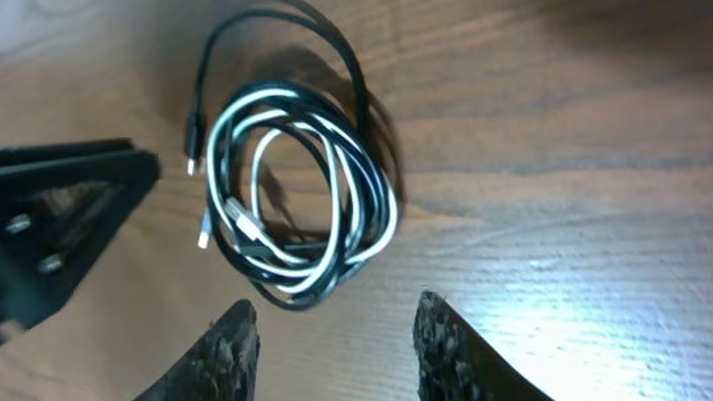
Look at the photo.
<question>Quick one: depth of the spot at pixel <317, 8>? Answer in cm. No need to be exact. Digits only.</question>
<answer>22</answer>
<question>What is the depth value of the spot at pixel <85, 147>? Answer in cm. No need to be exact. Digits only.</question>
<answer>22</answer>
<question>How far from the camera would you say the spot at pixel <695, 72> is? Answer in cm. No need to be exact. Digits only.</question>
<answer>15</answer>
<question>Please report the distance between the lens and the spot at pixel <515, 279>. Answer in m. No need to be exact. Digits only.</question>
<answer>0.19</answer>
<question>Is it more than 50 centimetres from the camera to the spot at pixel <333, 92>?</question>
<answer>No</answer>
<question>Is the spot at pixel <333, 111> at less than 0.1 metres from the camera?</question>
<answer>No</answer>
